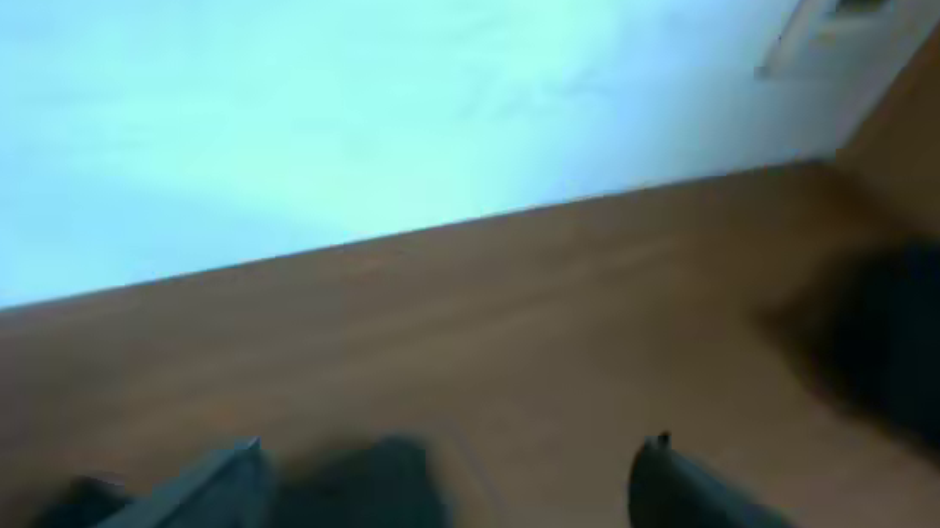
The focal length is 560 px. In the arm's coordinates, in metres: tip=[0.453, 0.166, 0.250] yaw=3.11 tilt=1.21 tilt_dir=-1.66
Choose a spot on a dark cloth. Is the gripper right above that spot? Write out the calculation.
Dark cloth: pixel (363, 503)
Where the gripper would land: below the image
Error right in the image ~ -0.016 m
Error up in the image ~ 0.092 m
Image right, in the arm's axes = (cos(yaw), sin(yaw)) = (cos(3.11), sin(3.11)) = (-1.000, 0.032)
Image up, in the arm's axes = (-sin(yaw), cos(yaw)) = (-0.032, -1.000)
Move = error right * image right + error up * image up = -0.016 * (-1.000, 0.032) + 0.092 * (-0.032, -1.000) = (0.013, -0.093) m
Goal = tip + move = (0.453, 0.166) + (0.013, -0.093) = (0.466, 0.073) m
Length of the move = sqrt(0.013**2 + (-0.093)**2) = 0.094 m
Lined up (within 0.02 m)? 0.094 >= 0.02, so no
